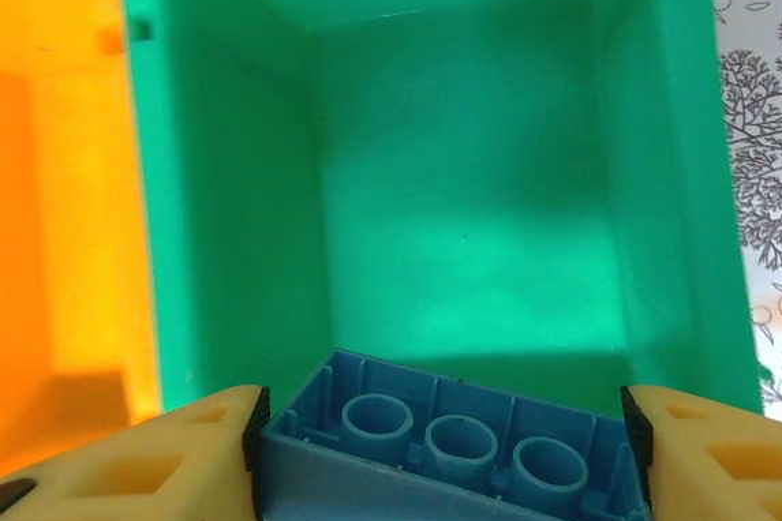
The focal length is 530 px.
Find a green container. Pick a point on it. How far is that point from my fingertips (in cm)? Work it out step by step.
Where the fingertips would meet: pixel (447, 413), depth ≈ 9.3 cm
Green container: pixel (431, 132), depth ≈ 18.1 cm
Forward = object depth − fingertip depth = 18.1 − 9.3 = 8.8 cm
Right of the fingertips ≈ -0.4 cm
Down from the fingertips ≈ -6.2 cm
Straight-line distance = √(forward² + right² + down²) = √(8.8² + (-0.4)² + (-6.2)²) = 10.8 cm
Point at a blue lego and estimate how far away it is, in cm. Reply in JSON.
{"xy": [384, 449], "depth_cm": 8.3}
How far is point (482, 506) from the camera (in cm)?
7.5
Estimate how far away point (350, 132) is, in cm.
18.5
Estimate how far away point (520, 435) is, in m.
0.093
